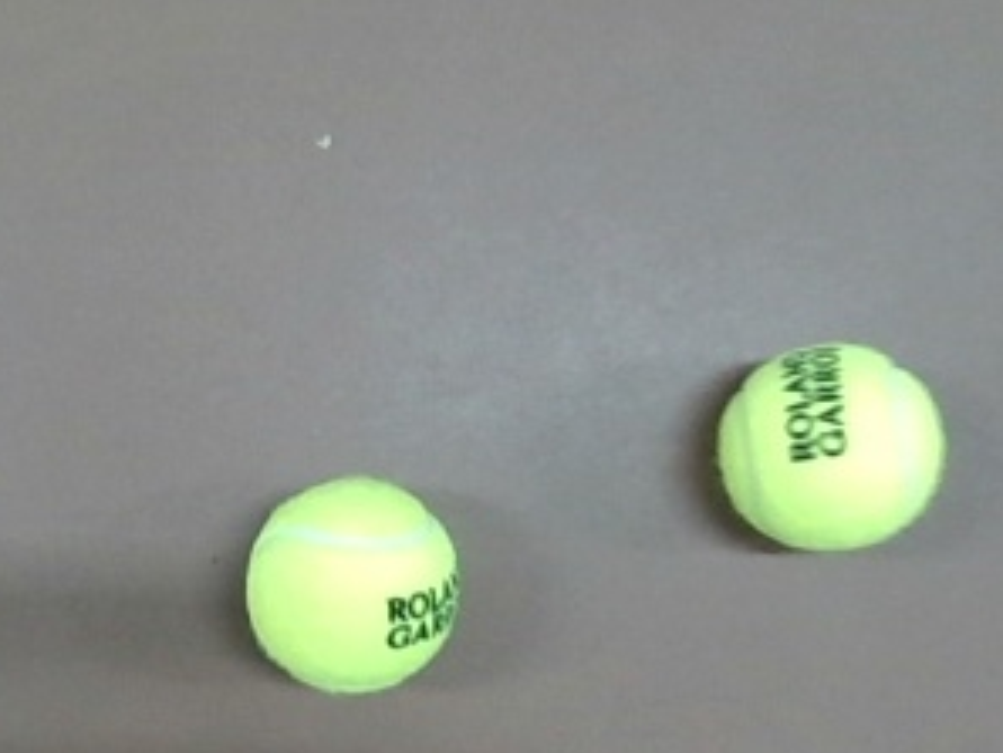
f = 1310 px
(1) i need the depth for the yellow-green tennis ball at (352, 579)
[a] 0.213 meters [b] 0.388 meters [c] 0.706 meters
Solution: [b] 0.388 meters
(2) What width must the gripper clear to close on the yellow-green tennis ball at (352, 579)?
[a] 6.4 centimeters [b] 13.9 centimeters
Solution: [a] 6.4 centimeters
